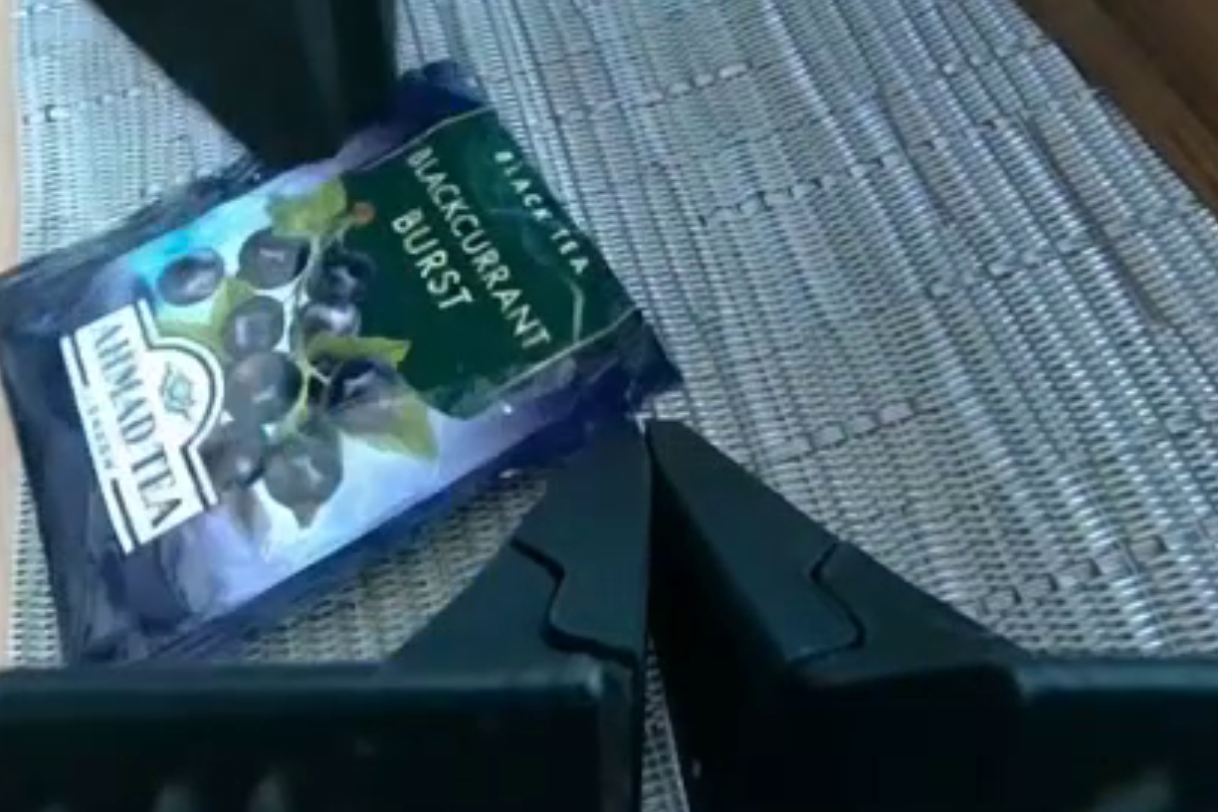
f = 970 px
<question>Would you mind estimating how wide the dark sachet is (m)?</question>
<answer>about 0.071 m</answer>
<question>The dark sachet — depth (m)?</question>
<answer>about 0.117 m</answer>
